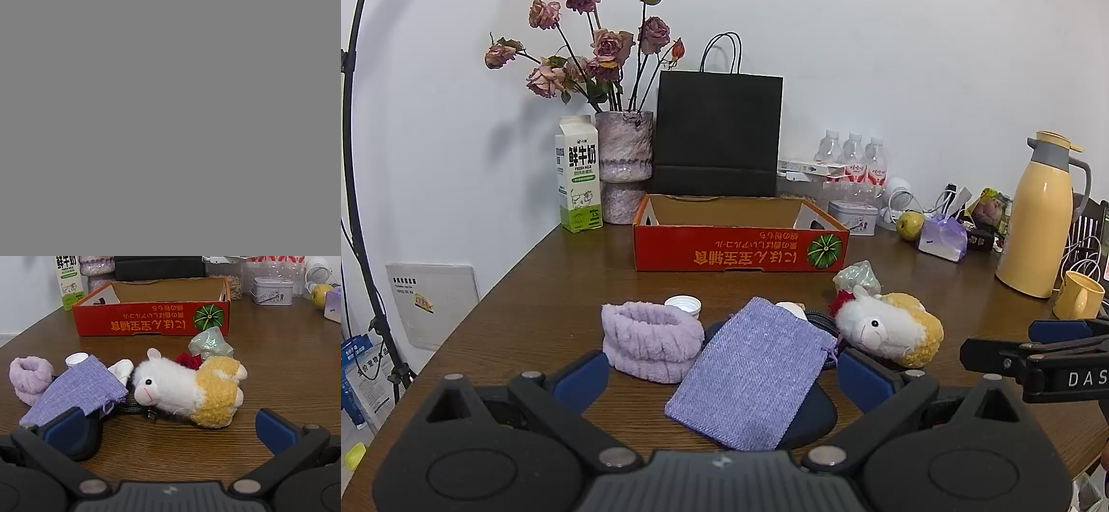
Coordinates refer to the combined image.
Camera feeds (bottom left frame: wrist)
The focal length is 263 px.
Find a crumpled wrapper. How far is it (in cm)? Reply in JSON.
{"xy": [211, 341], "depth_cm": 37.2}
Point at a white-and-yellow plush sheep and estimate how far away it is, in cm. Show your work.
Position in the image: (192, 388)
Endpoints: (132, 381), (243, 396)
Span in pixels = sqrt((243 - 132)**2 + (396 - 381)**2) = 112 px
Actual span ~ 12.1 cm
Depth = focal length * actual span / span in pixels = 263 * 12.1 / 112 = 28.4 cm
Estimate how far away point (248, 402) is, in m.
0.32
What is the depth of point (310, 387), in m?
0.33
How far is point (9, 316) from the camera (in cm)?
103.5
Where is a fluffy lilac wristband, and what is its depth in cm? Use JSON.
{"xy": [31, 376], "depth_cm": 31.4}
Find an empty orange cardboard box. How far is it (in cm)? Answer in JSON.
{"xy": [150, 318], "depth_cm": 51.1}
